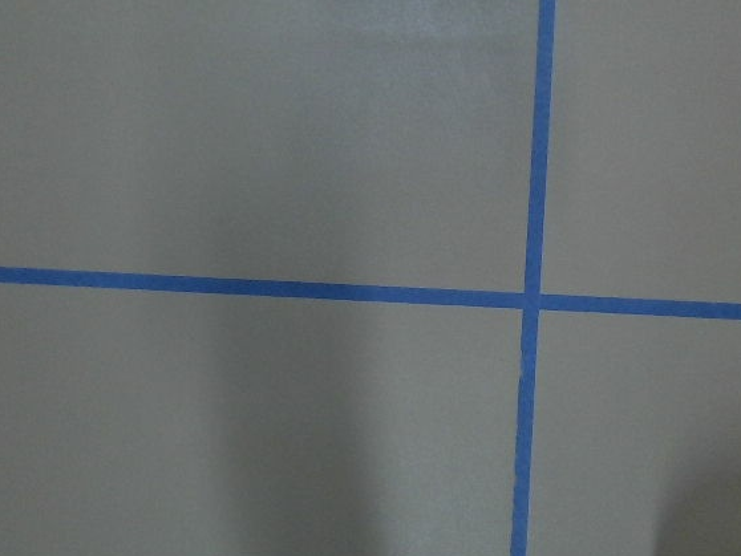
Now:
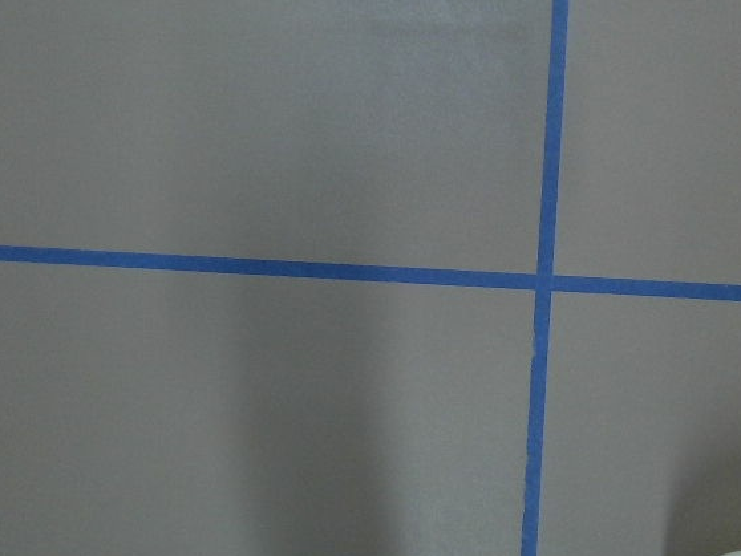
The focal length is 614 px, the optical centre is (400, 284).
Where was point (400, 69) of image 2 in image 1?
[384, 83]
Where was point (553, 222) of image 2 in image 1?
[540, 239]
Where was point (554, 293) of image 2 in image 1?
[541, 312]
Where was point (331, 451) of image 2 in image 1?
[316, 474]
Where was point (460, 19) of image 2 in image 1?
[445, 32]
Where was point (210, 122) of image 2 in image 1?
[189, 138]
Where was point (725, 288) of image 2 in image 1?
[714, 306]
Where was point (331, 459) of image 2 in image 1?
[316, 482]
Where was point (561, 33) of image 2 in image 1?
[547, 47]
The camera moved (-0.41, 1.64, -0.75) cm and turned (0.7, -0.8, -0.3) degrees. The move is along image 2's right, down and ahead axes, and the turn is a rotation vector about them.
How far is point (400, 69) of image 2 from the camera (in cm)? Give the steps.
In image 1: (384, 83)
Lens distortion: small
Corrected for the turn = (384, 83) rotated by (-0.7, 0.8, 0.3) degrees = (394, 91)
Parallax in y = 91 - 69 = 22 px
Pixels from centre = 91 - 284 = -193 px
Depth = (focal length · move down - pixels from centre · move ahead) / parallax = (614 · 1.64 - (-193) · (-0.75)) / 22 = (1006.96 - 144.75) / 22 = 862.21 / 22 = 39.2 cm
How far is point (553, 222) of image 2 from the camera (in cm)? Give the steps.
In image 1: (540, 239)
Lens distortion: small
Corrected for the turn = (540, 239) rotated by (-0.7, 0.8, 0.3) degrees = (549, 247)
Parallax in y = 247 - 222 = 25 px
Pixels from centre = 247 - 284 = -37 px
Depth = (focal length · move down - pixels from centre · move ahead) / parallax = (614 · 1.64 - (-37) · (-0.75)) / 25 = (1006.96 - 27.75) / 25 = 979.21 / 25 = 39.2 cm
